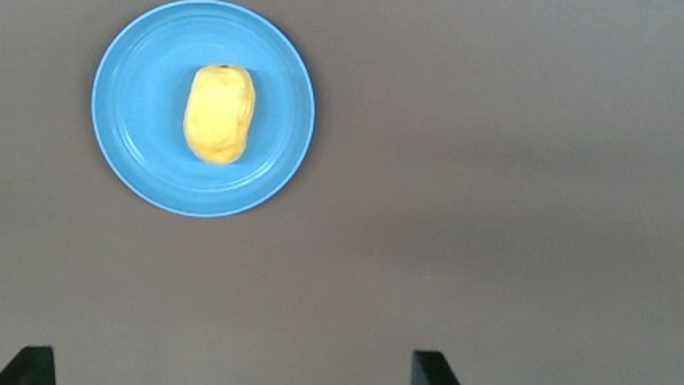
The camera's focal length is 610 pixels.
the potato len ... 9 centimeters
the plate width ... 20 centimeters
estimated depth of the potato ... 51 centimeters
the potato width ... 6 centimeters
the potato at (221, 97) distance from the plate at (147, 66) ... 8 centimeters
